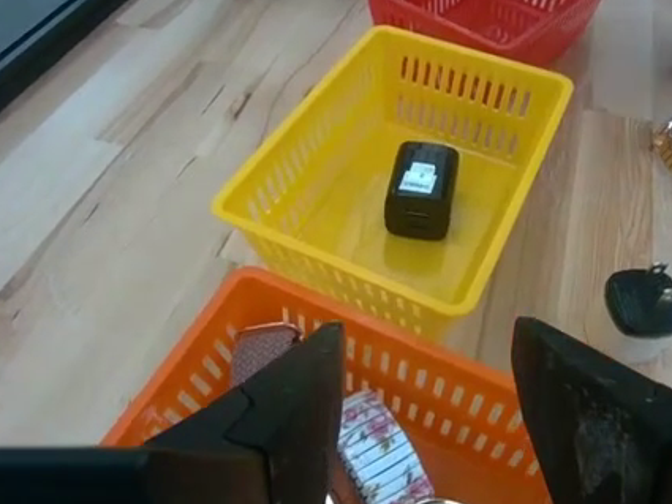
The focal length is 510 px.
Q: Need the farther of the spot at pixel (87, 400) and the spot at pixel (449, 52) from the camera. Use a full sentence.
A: Measured from the camera, the farther of the spot at pixel (87, 400) and the spot at pixel (449, 52) is the spot at pixel (449, 52).
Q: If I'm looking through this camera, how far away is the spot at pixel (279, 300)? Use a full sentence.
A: The distance from the camera to the spot at pixel (279, 300) is 7.5 in.
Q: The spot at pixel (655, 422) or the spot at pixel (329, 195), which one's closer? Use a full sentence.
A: Depth-wise, of the spot at pixel (329, 195) and the spot at pixel (655, 422), the nearer is the spot at pixel (655, 422).
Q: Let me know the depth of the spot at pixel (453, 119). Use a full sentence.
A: The distance from the camera to the spot at pixel (453, 119) is 11.4 in.
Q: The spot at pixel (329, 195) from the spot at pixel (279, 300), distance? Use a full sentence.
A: The spot at pixel (279, 300) lies at a distance from the spot at pixel (329, 195) of about 4.1 in.
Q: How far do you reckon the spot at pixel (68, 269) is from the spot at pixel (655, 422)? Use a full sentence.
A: From the spot at pixel (68, 269) to the spot at pixel (655, 422) it is 10.8 in.
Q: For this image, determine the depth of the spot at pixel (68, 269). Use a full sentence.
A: In camera coordinates, the spot at pixel (68, 269) has a depth of 10.7 in.
